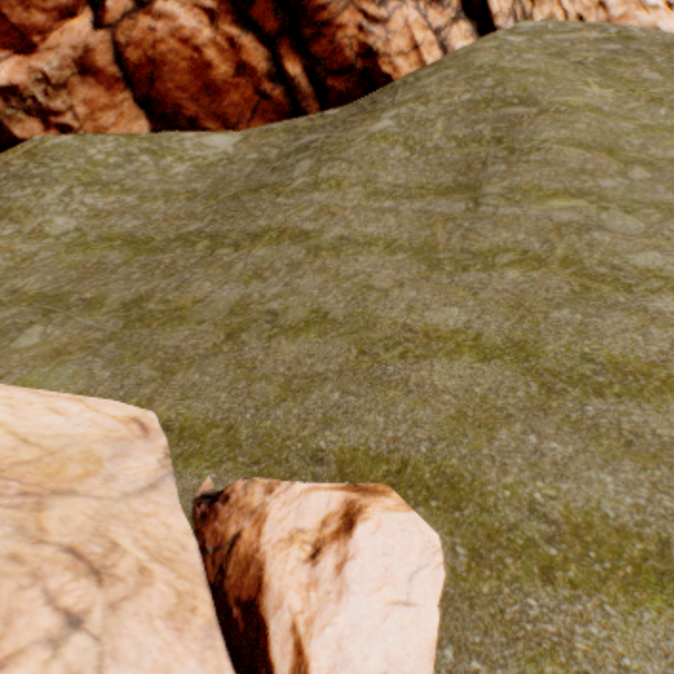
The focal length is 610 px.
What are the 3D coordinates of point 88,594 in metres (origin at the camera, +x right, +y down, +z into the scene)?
(-2.50, 2.60, 6.50)

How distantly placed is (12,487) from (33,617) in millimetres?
2086

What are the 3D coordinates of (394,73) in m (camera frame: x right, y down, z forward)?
(2.53, -11.48, 25.79)

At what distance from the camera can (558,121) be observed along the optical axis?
17.9 m

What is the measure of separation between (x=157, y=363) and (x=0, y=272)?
9353 millimetres

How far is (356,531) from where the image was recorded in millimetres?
6843

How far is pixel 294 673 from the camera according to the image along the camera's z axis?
572 centimetres

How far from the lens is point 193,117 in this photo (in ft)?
84.7

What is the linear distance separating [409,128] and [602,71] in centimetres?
857

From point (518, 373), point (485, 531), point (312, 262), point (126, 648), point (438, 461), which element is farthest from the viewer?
point (312, 262)

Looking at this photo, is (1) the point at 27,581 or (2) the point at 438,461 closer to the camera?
(1) the point at 27,581

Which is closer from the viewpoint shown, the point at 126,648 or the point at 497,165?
the point at 126,648

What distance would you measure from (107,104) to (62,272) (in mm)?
10994

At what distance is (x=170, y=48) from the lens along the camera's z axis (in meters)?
24.6

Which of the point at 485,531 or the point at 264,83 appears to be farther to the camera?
the point at 264,83

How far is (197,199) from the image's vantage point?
2017 centimetres

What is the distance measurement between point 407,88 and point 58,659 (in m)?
22.4

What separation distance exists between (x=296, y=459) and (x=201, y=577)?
1.98m

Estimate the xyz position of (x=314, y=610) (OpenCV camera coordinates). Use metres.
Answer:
(-0.20, 2.60, 6.04)

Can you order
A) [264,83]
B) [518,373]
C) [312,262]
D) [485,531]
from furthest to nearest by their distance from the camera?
1. [264,83]
2. [312,262]
3. [518,373]
4. [485,531]

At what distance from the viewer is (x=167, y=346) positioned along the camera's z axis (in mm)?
12285

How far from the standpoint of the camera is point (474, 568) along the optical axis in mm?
6437

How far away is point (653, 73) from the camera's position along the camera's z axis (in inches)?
851
